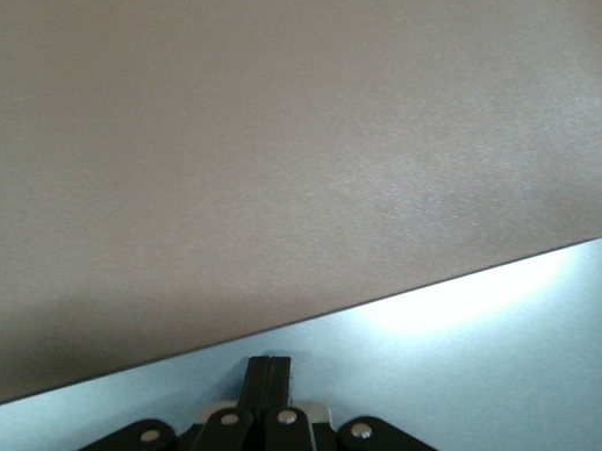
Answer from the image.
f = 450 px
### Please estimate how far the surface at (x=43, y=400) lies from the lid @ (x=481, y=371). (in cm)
Approximately 16.2 cm.

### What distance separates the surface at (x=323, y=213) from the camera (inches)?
That's 7.0 in.

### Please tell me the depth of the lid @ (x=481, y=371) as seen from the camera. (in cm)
17.2 cm or so.

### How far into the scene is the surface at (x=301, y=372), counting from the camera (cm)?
It's 16.8 cm away.

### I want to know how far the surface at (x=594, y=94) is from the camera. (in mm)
I'd say 188 mm.

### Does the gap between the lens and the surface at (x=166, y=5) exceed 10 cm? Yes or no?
Yes

